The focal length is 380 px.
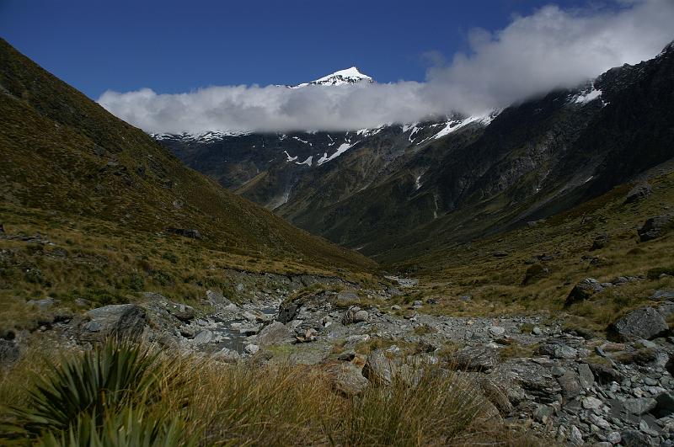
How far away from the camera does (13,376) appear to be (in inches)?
172

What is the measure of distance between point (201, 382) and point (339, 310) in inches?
715

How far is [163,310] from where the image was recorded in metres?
20.7

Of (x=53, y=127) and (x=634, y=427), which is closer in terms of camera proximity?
(x=634, y=427)

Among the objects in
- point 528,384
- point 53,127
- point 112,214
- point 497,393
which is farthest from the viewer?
point 53,127

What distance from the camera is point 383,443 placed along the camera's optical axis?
3537 mm

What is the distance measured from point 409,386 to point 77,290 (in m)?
20.5

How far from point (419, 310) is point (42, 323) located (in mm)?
18059

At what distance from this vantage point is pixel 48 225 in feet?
101

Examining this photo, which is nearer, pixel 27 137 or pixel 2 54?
pixel 27 137

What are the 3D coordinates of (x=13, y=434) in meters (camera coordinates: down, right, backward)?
(1.78, -2.71, -3.17)

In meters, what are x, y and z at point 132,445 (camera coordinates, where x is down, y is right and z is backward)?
(1.53, -1.41, -2.60)

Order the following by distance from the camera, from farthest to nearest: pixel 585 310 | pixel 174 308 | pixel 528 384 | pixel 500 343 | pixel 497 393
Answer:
pixel 174 308 → pixel 585 310 → pixel 500 343 → pixel 528 384 → pixel 497 393

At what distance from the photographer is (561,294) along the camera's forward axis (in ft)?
65.7

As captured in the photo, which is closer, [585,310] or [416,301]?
[585,310]

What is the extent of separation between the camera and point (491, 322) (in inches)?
687

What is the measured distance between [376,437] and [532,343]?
1093cm

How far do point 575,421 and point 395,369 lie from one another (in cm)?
443

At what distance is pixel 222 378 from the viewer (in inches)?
170

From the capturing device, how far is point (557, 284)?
23.8 m

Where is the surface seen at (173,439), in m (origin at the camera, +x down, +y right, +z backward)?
(1.55, -1.17, -2.71)

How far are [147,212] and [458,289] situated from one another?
147 feet

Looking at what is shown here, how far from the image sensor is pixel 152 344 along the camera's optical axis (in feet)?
16.0
